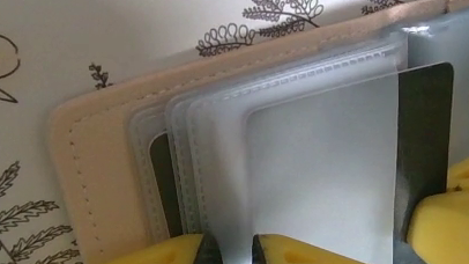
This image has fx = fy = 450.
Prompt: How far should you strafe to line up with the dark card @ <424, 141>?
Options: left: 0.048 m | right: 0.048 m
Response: right: 0.048 m

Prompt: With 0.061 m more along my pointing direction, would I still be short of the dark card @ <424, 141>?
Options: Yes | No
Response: No

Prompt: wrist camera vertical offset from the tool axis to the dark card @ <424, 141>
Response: Up: 0.012 m.

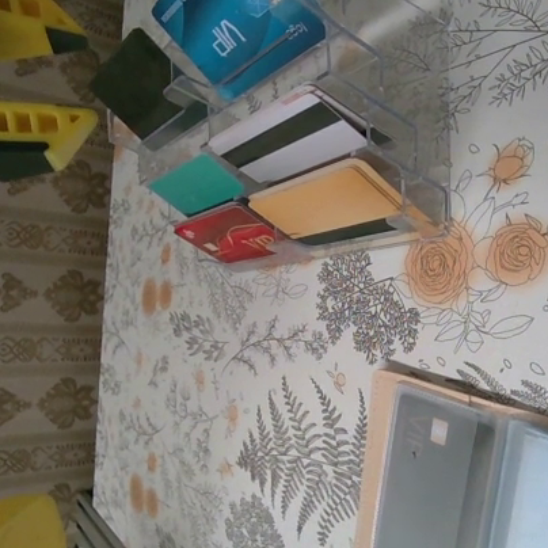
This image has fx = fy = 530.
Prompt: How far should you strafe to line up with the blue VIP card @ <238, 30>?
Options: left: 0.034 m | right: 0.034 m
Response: left: 0.034 m

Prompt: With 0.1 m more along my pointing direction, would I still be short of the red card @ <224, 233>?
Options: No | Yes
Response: Yes

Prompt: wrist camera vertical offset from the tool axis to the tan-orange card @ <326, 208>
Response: Up: 0.008 m.

